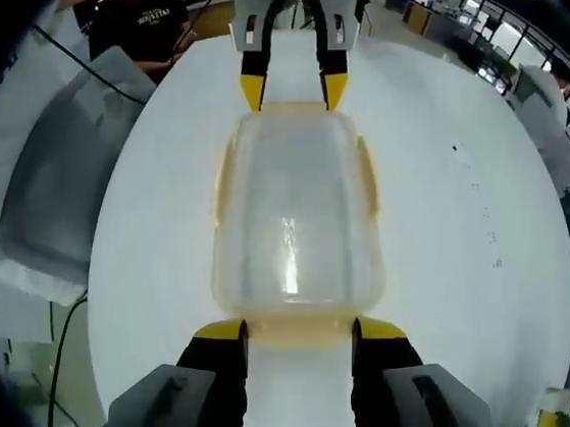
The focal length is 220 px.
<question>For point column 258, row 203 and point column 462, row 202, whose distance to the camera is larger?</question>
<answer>point column 462, row 202</answer>
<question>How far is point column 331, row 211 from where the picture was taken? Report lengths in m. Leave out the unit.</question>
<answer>0.189</answer>
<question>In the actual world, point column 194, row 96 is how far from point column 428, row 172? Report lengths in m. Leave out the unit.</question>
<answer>0.411</answer>
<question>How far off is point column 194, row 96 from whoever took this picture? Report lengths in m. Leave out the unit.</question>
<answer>0.332</answer>
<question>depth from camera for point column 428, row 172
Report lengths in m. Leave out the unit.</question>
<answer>0.256</answer>
